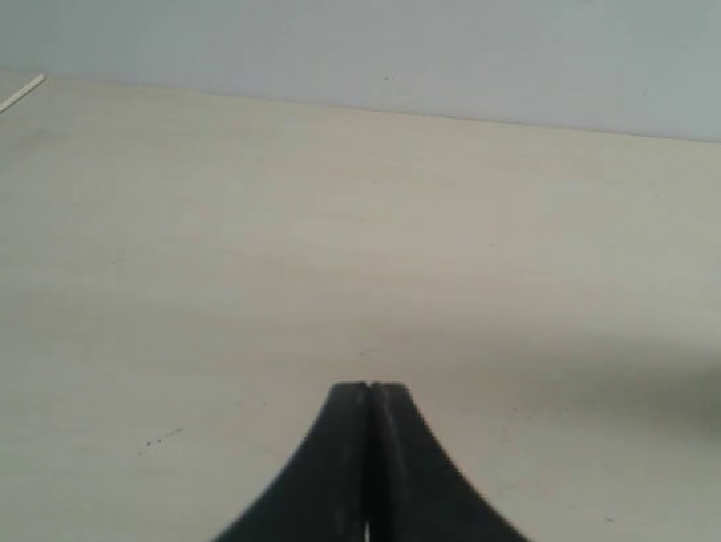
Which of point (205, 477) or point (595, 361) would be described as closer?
point (205, 477)

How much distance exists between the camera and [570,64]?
0.610 meters

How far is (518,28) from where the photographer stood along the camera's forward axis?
595 mm

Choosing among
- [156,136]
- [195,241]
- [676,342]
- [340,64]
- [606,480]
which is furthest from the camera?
[340,64]

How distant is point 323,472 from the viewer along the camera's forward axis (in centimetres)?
8.5

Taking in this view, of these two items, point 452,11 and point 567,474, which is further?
point 452,11

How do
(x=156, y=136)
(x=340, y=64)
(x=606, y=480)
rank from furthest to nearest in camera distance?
(x=340, y=64) > (x=156, y=136) > (x=606, y=480)

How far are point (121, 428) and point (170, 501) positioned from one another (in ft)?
0.168

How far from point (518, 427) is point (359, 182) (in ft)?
0.852

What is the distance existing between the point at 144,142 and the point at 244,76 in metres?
0.135

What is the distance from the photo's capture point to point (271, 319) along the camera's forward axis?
396 millimetres

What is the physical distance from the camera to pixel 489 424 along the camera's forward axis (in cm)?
34.3

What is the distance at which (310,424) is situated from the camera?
0.336 m

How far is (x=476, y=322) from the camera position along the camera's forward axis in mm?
407

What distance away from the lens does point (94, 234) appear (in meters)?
0.454

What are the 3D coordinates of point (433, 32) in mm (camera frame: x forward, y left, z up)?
(603, -68, 221)

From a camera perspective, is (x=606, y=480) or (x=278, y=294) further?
(x=278, y=294)

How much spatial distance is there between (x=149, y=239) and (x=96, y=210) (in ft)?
0.188

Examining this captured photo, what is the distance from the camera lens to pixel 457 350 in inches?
15.19

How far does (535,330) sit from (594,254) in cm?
10.6

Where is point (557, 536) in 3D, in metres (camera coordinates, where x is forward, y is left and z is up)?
(0.295, -0.088, -0.118)

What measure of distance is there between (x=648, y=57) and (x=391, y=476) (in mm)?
620

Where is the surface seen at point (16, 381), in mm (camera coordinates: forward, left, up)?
(347, 179, -58)
